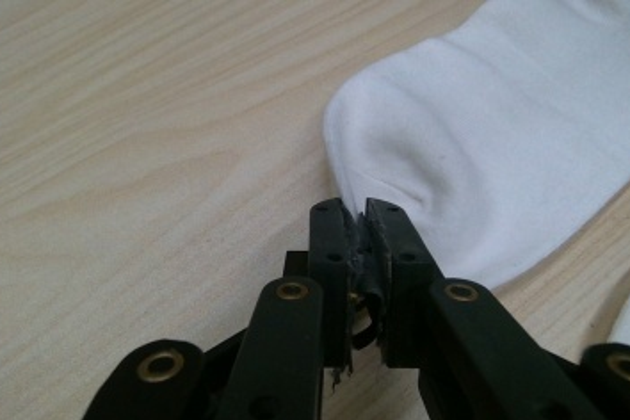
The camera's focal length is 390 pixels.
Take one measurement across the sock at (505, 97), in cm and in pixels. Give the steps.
Real size ≈ 7.9 cm
Opposite edges: (447, 35), (603, 203)
Size in the image = √((603 - 447)² + (203 - 35)²) = 229 px
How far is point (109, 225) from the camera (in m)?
0.12
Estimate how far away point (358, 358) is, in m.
0.09
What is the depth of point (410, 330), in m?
0.08
